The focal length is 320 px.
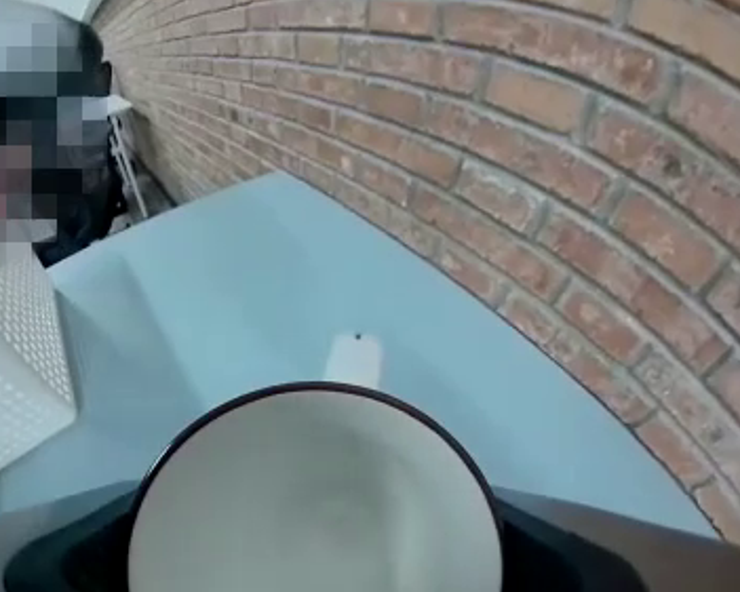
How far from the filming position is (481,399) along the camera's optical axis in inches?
14.02

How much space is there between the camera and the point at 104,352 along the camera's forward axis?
0.32m

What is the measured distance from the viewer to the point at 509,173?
1.164ft

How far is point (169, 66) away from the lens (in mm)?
948

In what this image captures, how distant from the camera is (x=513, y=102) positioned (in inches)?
12.30

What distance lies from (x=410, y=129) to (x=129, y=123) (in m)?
2.80

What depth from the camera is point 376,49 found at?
39.3 cm

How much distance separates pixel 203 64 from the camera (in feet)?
2.47

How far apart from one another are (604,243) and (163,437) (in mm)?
502

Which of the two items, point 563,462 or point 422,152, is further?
point 422,152

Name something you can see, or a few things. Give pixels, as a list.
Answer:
- cup [315, 563]

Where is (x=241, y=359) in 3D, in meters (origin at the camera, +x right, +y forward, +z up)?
(-0.151, 0.349, -0.074)

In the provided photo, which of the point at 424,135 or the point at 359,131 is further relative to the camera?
the point at 359,131

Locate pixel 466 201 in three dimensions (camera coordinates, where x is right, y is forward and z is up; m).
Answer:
(0.127, 0.412, 0.123)

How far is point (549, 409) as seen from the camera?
14.02 inches

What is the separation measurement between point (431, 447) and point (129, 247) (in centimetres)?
60.1

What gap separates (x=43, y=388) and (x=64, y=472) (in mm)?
99

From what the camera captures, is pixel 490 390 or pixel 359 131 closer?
pixel 490 390
